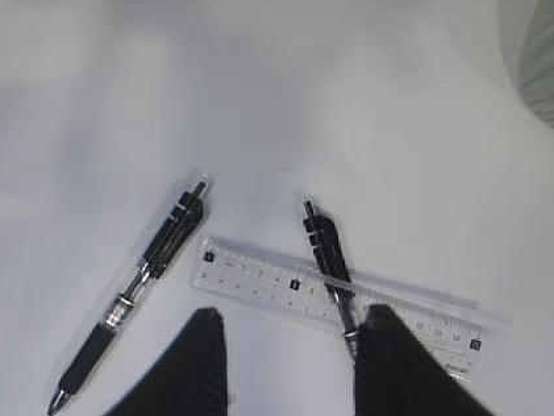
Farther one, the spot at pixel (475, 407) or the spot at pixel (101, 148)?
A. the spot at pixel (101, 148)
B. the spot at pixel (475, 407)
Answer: A
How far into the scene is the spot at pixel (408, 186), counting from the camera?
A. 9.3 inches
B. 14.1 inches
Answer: B
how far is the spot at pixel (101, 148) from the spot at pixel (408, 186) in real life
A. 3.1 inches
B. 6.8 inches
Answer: B
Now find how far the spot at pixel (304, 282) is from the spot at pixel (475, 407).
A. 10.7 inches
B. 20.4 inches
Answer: A
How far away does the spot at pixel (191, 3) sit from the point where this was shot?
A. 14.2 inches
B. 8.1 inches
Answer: A
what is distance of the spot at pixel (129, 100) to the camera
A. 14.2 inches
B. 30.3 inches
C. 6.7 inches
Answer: A
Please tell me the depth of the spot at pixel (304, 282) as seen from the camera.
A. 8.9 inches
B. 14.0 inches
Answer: B
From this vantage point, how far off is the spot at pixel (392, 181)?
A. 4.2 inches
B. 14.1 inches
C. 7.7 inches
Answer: B
